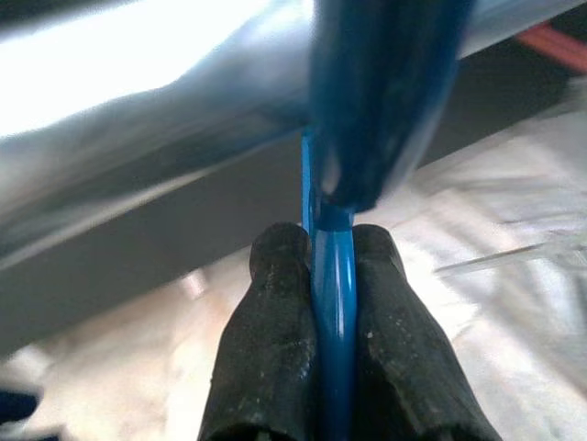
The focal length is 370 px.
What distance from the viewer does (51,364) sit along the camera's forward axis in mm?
829

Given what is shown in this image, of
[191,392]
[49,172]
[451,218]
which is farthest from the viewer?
[451,218]

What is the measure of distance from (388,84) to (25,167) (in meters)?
0.124

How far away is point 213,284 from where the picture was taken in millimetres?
929

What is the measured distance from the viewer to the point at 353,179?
0.080m

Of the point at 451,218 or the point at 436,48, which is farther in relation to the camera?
the point at 451,218

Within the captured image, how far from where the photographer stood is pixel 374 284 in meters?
0.072

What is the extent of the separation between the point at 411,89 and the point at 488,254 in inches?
38.05

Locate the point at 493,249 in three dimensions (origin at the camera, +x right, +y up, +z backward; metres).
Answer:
(0.504, -0.065, -0.917)

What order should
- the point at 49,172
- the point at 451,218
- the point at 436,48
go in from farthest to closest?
the point at 451,218 > the point at 49,172 > the point at 436,48

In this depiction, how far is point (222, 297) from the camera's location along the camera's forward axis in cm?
90.4

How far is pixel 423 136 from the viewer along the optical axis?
85mm

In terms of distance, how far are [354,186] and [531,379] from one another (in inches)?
33.44

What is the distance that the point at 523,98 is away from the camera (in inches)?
32.87

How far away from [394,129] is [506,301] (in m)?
0.908

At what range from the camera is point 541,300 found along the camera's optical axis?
0.825 m

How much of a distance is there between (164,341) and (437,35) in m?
0.896

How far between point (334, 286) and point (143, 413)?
2.780 feet

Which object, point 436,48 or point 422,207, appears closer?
point 436,48

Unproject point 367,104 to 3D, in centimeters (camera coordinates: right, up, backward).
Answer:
(1.4, 2.3, -7.1)

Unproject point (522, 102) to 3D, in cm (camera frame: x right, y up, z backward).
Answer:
(53.1, 28.0, -84.4)

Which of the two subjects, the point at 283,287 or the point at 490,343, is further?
the point at 490,343

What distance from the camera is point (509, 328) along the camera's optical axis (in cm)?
79.3
